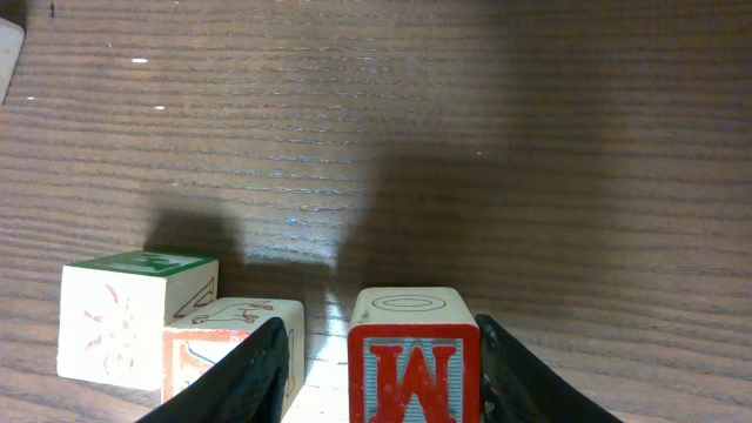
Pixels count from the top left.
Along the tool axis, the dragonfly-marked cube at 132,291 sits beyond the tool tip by 0.009 m.
